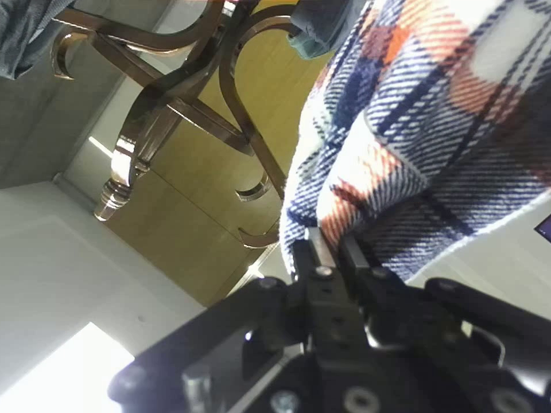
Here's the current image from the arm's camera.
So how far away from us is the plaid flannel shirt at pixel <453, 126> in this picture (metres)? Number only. 0.137
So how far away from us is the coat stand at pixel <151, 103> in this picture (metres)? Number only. 0.330
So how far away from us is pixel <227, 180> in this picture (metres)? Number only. 2.474
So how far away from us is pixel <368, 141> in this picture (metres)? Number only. 0.140
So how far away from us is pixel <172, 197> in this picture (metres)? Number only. 2.516
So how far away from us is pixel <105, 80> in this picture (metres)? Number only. 2.436
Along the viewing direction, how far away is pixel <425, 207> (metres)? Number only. 0.149
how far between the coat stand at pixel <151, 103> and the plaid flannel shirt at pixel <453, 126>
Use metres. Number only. 0.262
